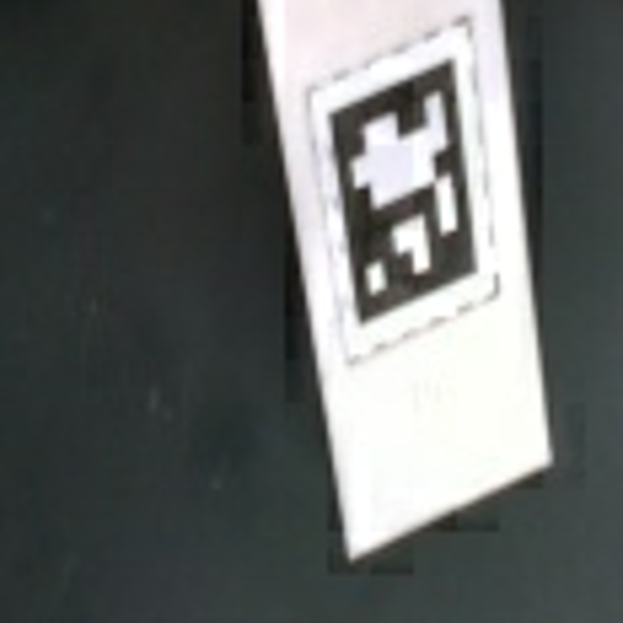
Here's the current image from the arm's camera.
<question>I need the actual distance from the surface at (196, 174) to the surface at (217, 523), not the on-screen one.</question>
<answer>Approximately 41 mm.</answer>
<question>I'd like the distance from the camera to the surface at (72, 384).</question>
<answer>Roughly 172 mm.</answer>
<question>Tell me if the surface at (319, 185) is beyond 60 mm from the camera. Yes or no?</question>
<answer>Yes</answer>
